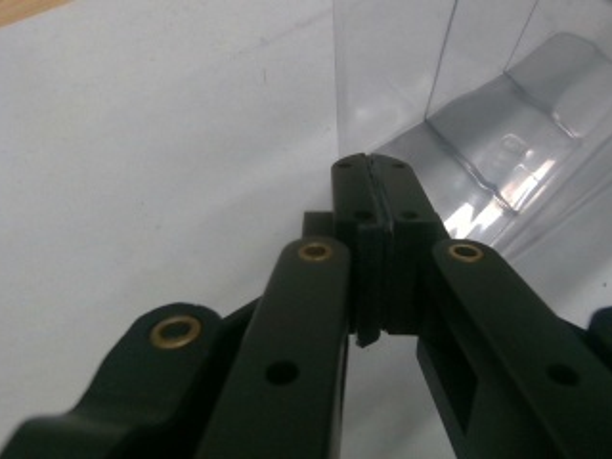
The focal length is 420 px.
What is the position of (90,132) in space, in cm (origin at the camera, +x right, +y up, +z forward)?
(-8.1, 3.7, 16.3)

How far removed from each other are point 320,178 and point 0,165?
0.117m

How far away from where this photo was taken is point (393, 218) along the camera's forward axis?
0.286 ft

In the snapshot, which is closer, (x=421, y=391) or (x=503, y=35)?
(x=421, y=391)

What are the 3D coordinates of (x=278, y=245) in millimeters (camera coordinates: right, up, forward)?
(-9, -5, 138)

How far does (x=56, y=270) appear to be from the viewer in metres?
0.140

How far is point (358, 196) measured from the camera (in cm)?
9.8

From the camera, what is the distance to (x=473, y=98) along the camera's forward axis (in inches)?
6.39

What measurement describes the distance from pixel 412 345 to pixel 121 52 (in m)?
0.165

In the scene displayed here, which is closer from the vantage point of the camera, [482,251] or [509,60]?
[482,251]

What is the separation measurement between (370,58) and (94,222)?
0.124 m

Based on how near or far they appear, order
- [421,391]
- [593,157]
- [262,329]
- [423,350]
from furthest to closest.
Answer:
1. [593,157]
2. [421,391]
3. [423,350]
4. [262,329]

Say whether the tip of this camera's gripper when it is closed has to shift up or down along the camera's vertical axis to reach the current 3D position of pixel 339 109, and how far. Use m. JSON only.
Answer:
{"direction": "up", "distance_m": 0.042}

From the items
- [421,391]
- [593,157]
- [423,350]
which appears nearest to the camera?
[423,350]

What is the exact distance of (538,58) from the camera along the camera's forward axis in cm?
17.0

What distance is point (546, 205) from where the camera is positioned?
137 millimetres

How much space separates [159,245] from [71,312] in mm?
32

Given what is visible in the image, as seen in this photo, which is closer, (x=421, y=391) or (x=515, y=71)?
(x=421, y=391)

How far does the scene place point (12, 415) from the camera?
0.122m

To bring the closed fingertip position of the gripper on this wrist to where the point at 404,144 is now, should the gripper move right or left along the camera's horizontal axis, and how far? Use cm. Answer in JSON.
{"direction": "right", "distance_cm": 2.4}

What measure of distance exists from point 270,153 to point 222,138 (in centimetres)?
2.0

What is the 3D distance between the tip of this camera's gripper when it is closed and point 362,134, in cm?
6.1

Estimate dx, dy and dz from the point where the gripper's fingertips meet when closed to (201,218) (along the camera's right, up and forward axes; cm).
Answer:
(-4.8, -0.1, 3.7)

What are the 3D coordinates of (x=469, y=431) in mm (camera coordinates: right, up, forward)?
(27, -33, 66)

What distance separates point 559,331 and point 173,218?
0.121 metres

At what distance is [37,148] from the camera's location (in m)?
0.162

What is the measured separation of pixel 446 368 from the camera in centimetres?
7.7
